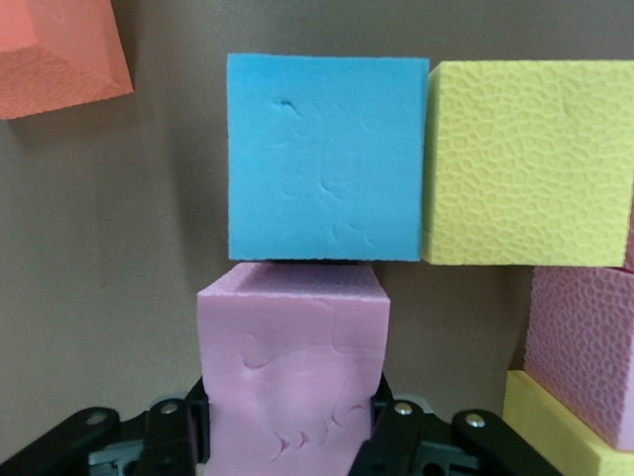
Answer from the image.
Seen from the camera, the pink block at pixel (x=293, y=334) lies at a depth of 118 millimetres.
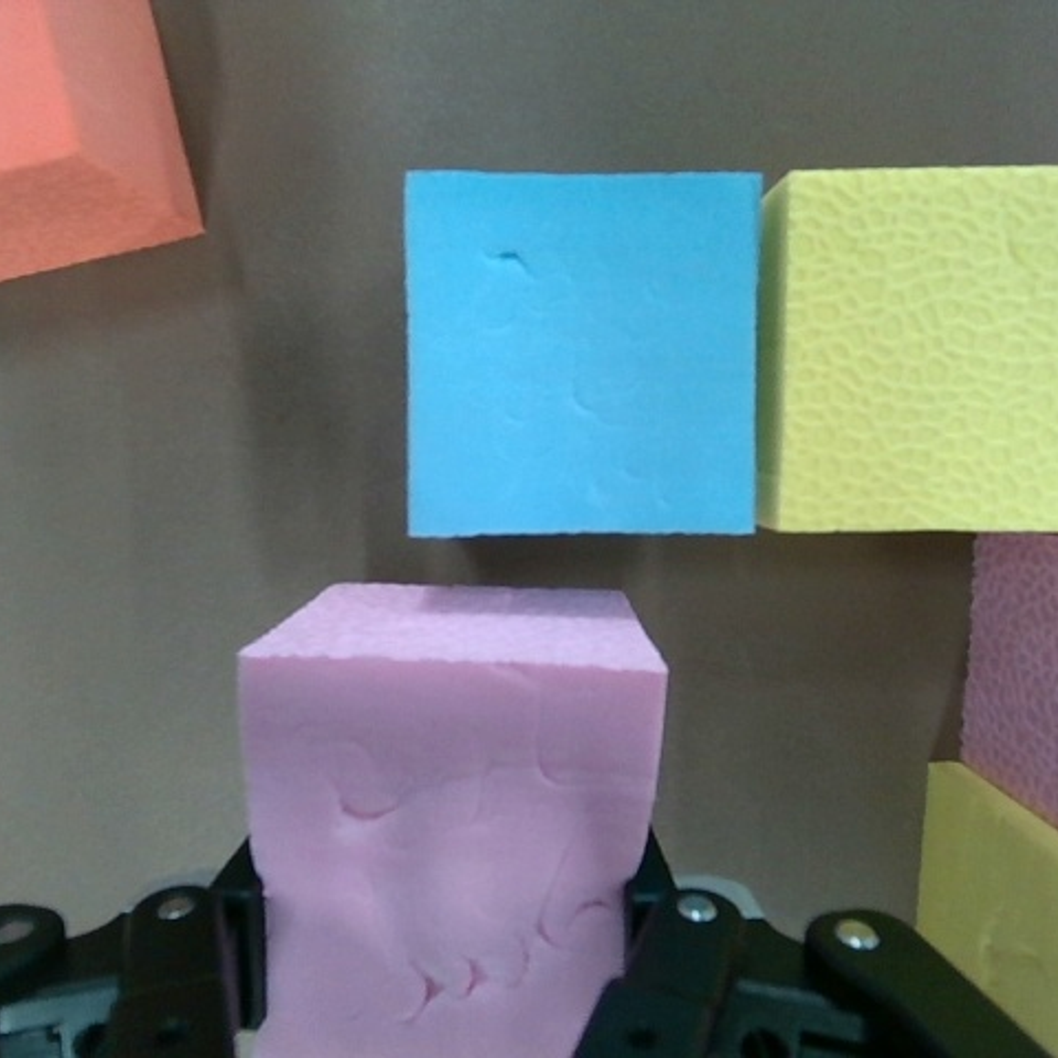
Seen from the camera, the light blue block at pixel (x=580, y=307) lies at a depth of 139 millimetres.
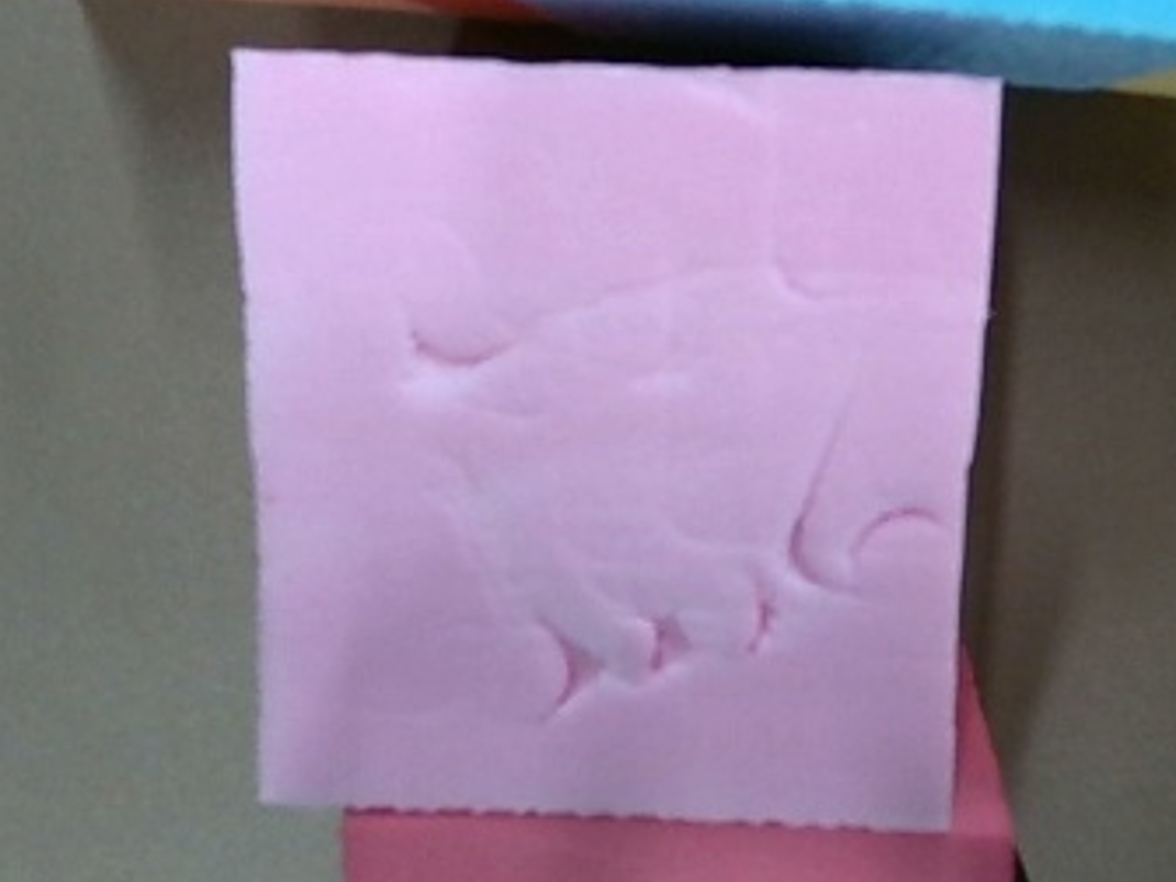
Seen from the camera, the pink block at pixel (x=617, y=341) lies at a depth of 101 millimetres.
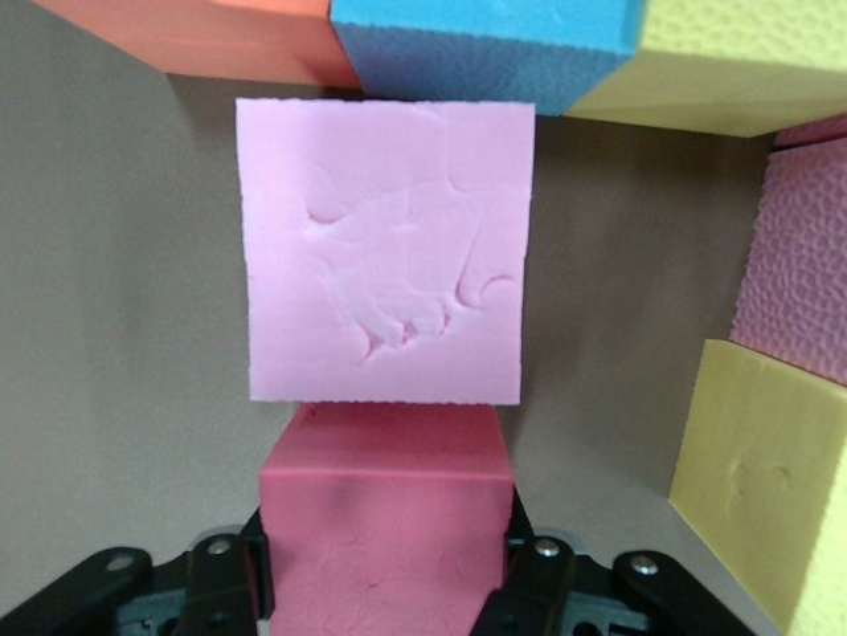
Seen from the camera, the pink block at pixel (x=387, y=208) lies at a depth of 103 millimetres.
